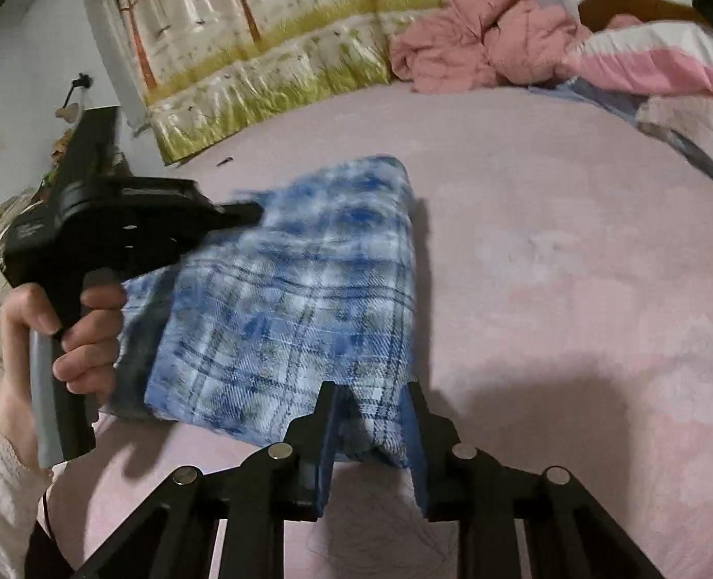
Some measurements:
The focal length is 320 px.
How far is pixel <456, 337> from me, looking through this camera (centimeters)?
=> I'd estimate 16.9cm.
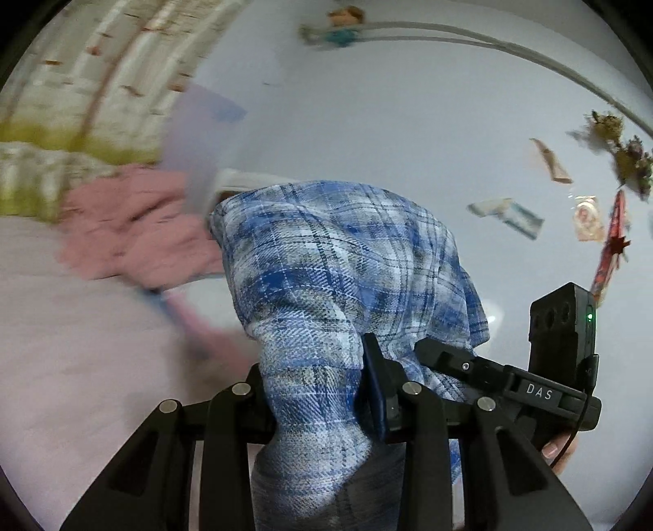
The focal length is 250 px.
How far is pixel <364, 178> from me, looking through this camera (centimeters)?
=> I'd estimate 90.4cm.
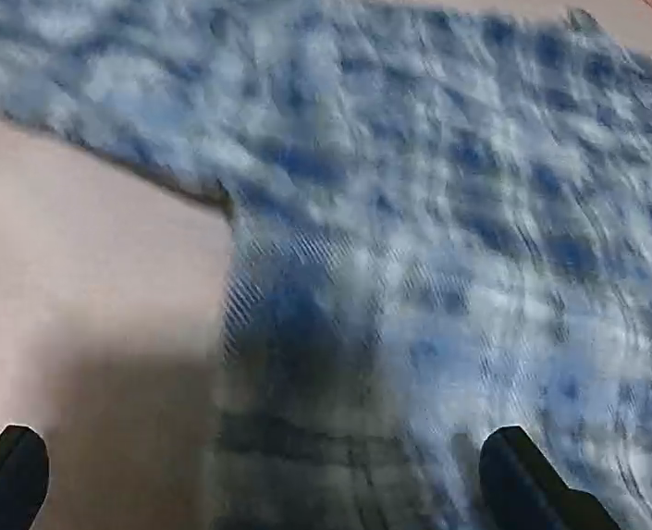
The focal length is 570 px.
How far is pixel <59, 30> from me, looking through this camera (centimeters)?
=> I'd estimate 23.7cm.
